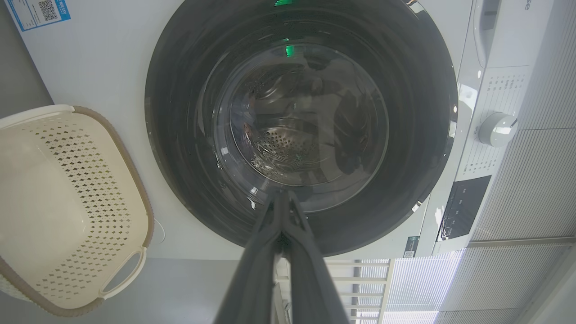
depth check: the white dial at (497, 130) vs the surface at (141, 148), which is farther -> surface at (141, 148)
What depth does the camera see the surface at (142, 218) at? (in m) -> 0.458
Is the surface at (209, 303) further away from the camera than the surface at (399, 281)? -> nope
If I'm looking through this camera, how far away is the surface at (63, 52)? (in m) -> 0.334
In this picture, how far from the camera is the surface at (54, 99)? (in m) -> 0.374
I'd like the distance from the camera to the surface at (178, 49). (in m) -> 0.295
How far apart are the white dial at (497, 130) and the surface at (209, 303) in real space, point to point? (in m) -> 1.107
